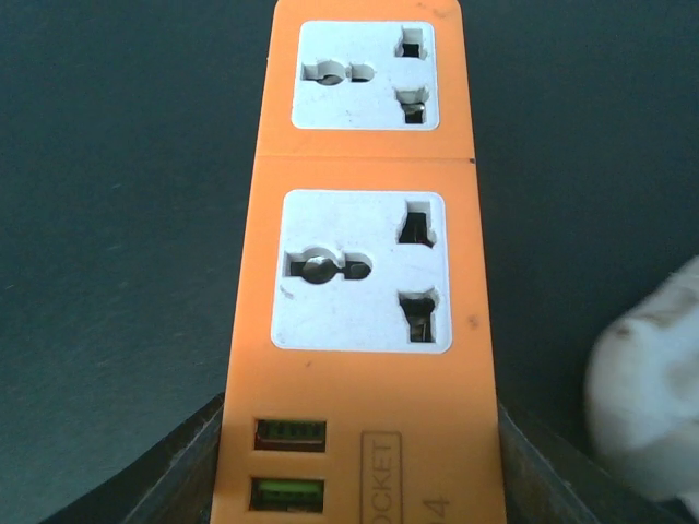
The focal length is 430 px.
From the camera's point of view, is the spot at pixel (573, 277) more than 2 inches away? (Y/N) Y
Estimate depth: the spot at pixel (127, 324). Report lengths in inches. 4.9 inches
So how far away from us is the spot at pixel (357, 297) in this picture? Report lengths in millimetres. 79 millimetres
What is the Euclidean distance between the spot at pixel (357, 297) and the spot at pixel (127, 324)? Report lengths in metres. 0.081 metres
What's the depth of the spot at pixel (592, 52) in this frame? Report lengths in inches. 5.1 inches
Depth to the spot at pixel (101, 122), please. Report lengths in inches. 6.1 inches
